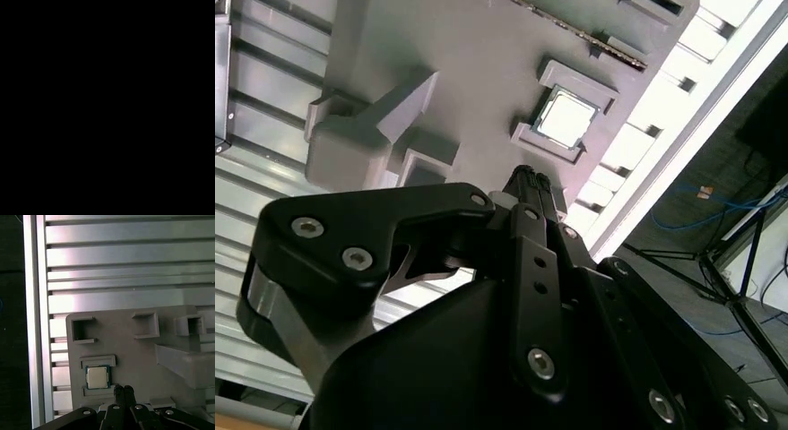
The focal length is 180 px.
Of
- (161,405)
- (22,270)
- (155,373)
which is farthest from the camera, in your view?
(22,270)

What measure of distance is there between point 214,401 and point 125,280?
256 mm

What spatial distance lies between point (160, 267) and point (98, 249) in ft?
0.37

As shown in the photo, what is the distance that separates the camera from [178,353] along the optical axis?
7.37 inches

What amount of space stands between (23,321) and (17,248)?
1.628 feet

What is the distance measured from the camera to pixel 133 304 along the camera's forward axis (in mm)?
298

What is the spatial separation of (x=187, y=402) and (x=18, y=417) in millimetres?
1188

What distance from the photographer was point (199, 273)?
301 mm

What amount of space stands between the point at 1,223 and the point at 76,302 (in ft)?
4.21

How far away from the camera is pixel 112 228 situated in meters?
0.31

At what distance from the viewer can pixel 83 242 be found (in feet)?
1.00

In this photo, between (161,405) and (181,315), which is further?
(181,315)

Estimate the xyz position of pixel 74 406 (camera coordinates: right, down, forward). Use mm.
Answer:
(-53, 135, 285)

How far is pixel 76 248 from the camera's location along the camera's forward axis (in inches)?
12.00

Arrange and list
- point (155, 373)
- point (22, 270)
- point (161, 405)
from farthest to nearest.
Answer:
point (22, 270) → point (155, 373) → point (161, 405)

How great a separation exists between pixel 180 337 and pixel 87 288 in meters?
0.18

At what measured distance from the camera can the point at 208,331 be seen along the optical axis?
0.30 meters

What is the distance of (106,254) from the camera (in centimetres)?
30.3

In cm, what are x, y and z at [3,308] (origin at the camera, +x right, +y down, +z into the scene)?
(-67.3, -8.9, 116.8)

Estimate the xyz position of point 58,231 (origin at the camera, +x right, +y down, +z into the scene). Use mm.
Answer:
(-85, -157, 307)

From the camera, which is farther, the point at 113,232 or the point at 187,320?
the point at 113,232

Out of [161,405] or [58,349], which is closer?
[161,405]

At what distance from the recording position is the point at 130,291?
299 millimetres
